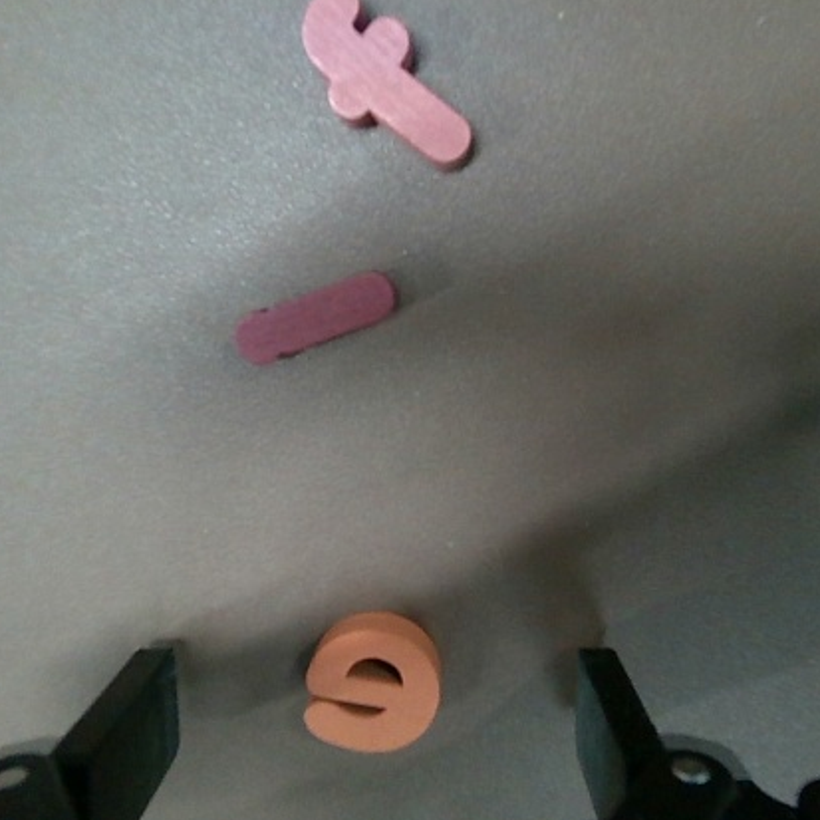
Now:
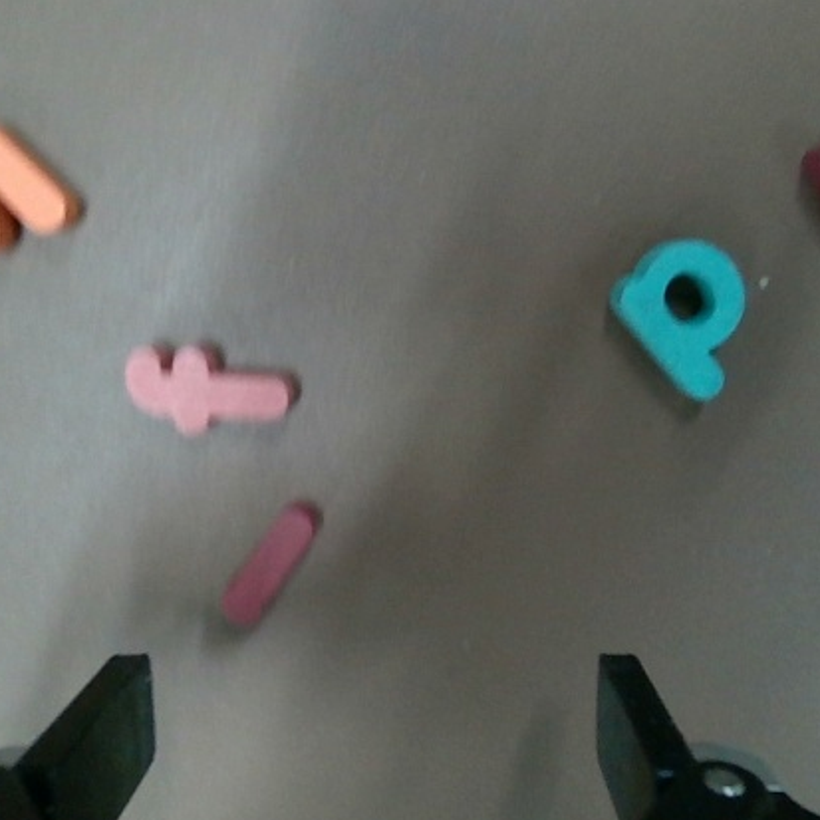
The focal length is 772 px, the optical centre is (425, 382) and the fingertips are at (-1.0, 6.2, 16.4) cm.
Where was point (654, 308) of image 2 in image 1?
out of view
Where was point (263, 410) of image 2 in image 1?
[426, 147]
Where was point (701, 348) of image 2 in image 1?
out of view
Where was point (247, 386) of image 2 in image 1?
[431, 106]
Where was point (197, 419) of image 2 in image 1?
[351, 108]
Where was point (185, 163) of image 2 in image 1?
out of view
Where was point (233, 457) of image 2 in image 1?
[355, 179]
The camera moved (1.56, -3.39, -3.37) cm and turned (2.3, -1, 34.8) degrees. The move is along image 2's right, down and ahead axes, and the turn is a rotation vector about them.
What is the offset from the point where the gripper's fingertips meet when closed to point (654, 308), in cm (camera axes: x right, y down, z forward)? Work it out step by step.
In image 1: out of view, so can't triangulate
Depth ≈ 16.2 cm
Right of the camera = (x - centre x) * depth / focal length = (654 - 425) * 16.2 / 772 = 4.8 cm
Down from the camera = (y - centre y) * depth / focal length = (308 - 382) * 16.2 / 772 = -1.6 cm
From the fingertips = (right, down, depth) - fingertips = (4.8, -1.6, 16.2) - (-1.0, 6.2, 16.4) = (5.8, -7.8, -0.2) cm
Between the fingers? no
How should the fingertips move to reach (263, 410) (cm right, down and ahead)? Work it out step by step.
In image 1: (426, 147)
Lens distortion: small
With the camera's turn undone = (426, 147) rotated by (-2.3, 1, -34.8) degrees = (315, 216)
Parallax in y = 216 - 410 = -194 px
Pixels from centre = 216 - 382 = -166 px
Depth = (focal length * move down - pixels from centre * move ahead) / parallax = (772 * (-3.39) - (-166) * (-3.37)) / (-194) = (-2617.08 - 559.42) / (-194) = -3176.5 / (-194) = 16.4 cm
Right of the camera = (x - centre x) * depth / focal length = (263 - 425) * 16.4 / 772 = -3.4 cm
Down from the camera = (y - centre y) * depth / focal length = (410 - 382) * 16.4 / 772 = 0.6 cm
From the fingertips = (right, down, depth) - fingertips = (-3.4, 0.6, 16.4) - (-1.0, 6.2, 16.4) = (-2.4, -5.6, 0.0) cm
Between the fingers? no
